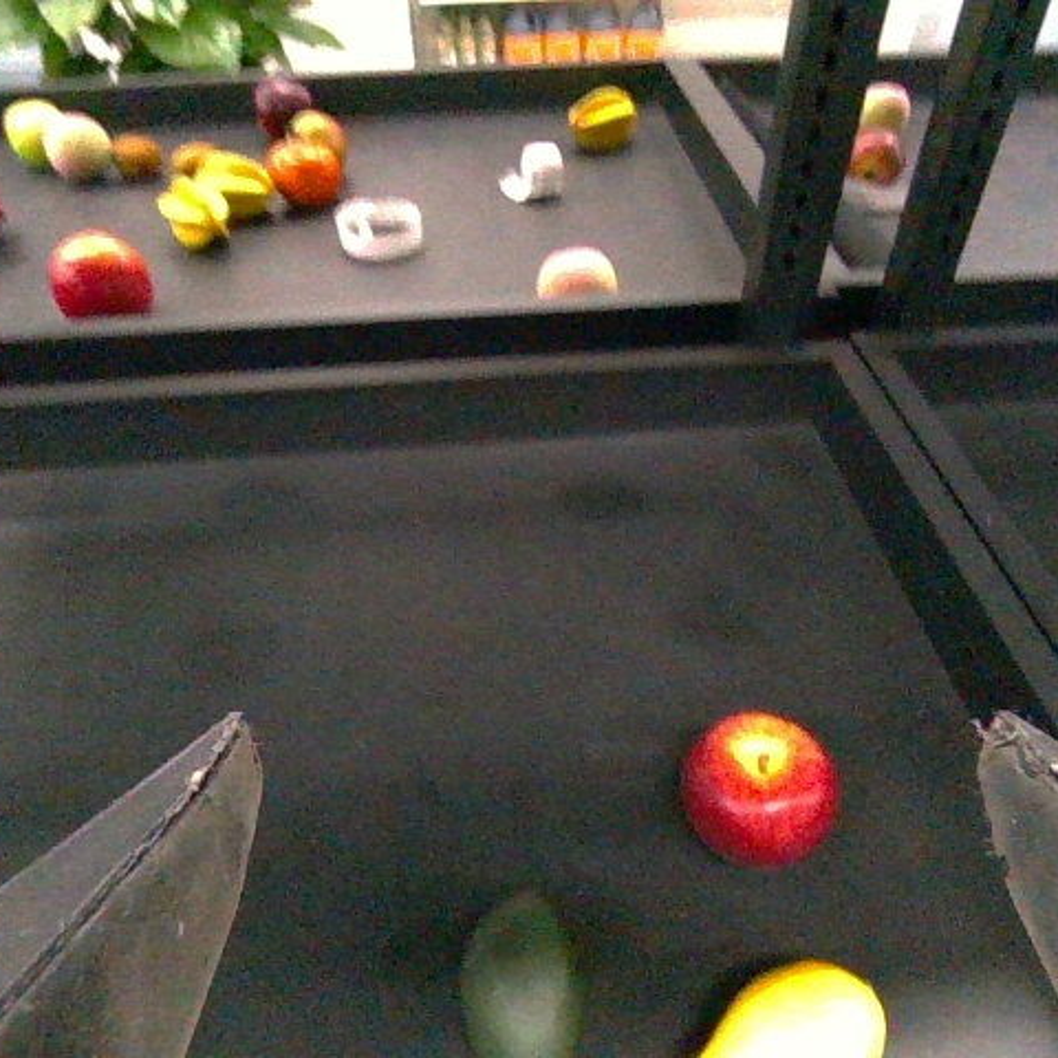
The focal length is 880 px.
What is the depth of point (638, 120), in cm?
128.7
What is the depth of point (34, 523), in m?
0.679
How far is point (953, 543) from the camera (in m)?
0.569
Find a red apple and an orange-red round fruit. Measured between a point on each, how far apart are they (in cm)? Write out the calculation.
Red apple: pixel (759, 776), depth ≈ 44.9 cm
Orange-red round fruit: pixel (307, 175), depth ≈ 106.5 cm
Difference across the image ≈ 68.8 cm
Depth difference = 106.5 - 44.9 = 61.6 cm
Distance = sqrt(difference across the image^2 + depth difference^2) = sqrt(68.8^2 + 61.6^2) = 92.3 cm
